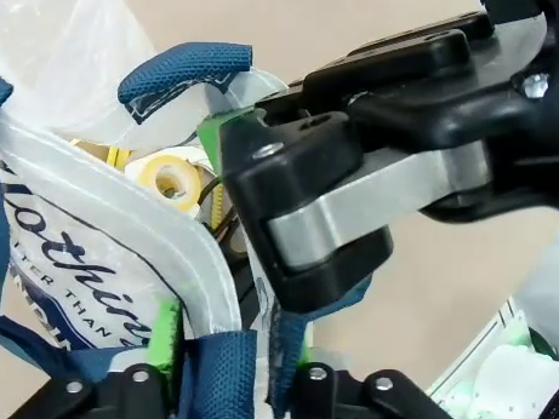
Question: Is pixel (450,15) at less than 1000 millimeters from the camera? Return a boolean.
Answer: true

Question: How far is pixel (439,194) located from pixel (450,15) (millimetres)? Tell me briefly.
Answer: Estimated: 563 millimeters.

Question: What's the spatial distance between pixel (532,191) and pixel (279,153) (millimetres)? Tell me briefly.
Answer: 47 millimeters or so.

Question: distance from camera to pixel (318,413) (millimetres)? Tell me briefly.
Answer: 92 millimeters from the camera.

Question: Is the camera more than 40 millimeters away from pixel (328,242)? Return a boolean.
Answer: true

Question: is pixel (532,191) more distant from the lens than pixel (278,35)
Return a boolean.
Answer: false

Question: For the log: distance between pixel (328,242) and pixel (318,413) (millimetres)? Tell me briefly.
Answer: Around 44 millimeters, point to point.

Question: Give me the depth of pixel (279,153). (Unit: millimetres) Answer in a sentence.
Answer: Its depth is about 70 millimeters.

